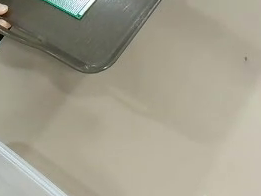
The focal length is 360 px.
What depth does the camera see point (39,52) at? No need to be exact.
About 25 inches.
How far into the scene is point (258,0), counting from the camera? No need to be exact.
About 26 inches.
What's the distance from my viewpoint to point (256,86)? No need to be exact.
About 24 inches.
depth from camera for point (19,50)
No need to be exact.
About 25 inches.
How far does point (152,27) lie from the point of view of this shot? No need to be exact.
About 25 inches.
